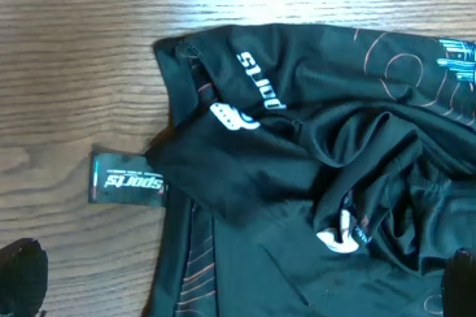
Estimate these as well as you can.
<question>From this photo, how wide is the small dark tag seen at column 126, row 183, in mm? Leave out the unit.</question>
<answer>29</answer>
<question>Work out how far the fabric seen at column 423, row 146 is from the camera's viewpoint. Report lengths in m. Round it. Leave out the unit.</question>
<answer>0.26</answer>
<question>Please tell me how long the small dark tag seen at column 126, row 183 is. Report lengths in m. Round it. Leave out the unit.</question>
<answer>0.04</answer>
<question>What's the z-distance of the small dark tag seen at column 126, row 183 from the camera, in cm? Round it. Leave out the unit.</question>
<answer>25</answer>
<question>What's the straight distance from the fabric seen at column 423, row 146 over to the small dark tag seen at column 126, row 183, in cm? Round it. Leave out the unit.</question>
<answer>18</answer>
